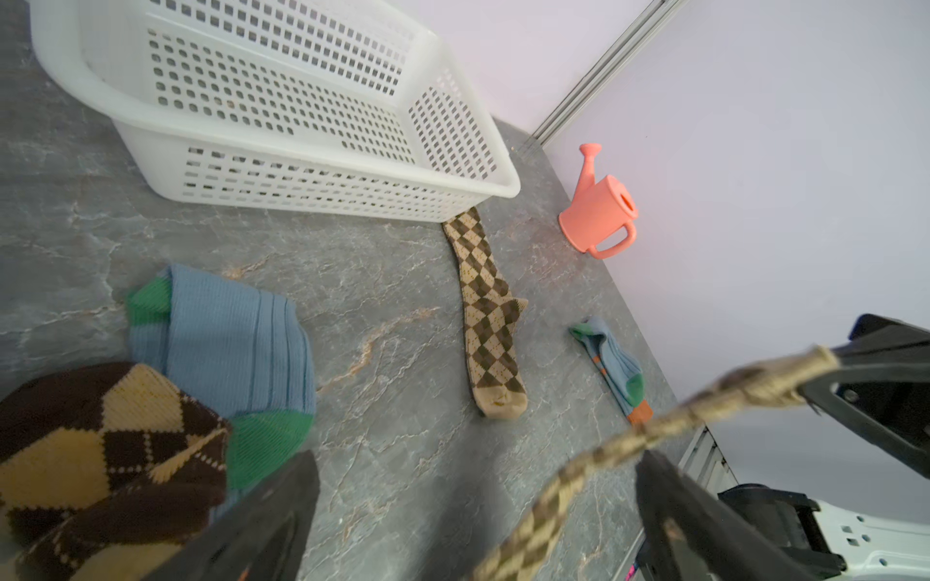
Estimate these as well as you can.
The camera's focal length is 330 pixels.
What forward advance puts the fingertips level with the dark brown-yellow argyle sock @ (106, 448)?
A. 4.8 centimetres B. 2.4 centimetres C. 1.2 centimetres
A
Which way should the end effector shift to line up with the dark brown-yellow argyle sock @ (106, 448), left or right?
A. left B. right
A
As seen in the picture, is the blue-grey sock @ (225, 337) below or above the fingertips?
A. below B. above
B
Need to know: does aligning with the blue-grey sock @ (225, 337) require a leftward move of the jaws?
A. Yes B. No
A
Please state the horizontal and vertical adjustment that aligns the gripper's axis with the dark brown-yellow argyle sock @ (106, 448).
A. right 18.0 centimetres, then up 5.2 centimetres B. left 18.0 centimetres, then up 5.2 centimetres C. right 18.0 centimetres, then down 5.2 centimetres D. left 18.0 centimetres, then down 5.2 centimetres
D
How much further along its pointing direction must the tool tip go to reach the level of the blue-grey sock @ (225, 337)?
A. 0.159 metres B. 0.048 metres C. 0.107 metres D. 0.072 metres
C
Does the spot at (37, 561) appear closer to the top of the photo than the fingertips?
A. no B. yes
A
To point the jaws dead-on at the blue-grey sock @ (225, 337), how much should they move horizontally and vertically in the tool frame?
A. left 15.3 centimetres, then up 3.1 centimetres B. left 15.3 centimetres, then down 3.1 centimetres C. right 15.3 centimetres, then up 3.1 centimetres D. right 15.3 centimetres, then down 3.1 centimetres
B
